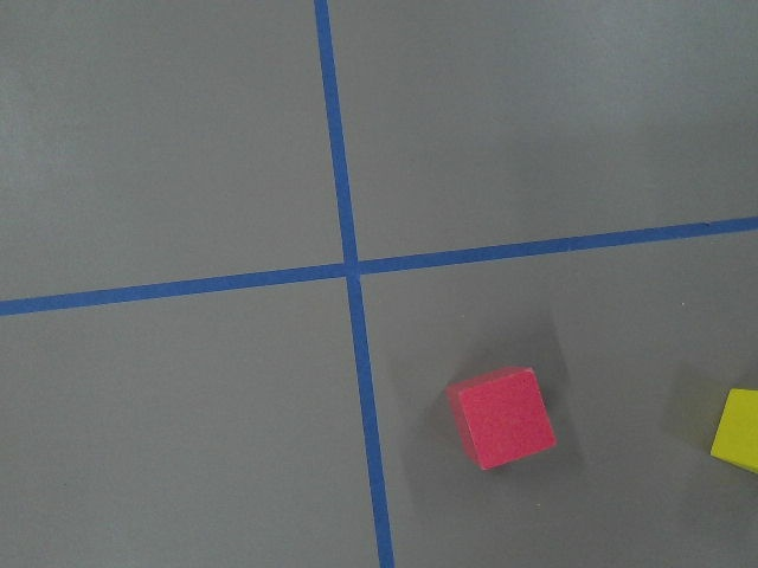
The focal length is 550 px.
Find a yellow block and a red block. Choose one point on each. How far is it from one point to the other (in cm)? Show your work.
Yellow block: at (736, 444), depth: about 37.1 cm
Red block: at (499, 407), depth: about 33.8 cm
Gap across the image: about 17.1 cm
Depth gap = 37.1 - 33.8 = 3.3 cm
Distance = sqrt(gap across the image^2 + depth gap^2) = sqrt(17.1^2 + 3.3^2) = 17.4 cm
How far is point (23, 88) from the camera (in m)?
0.393
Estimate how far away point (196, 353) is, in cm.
38.0
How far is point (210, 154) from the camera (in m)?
0.395
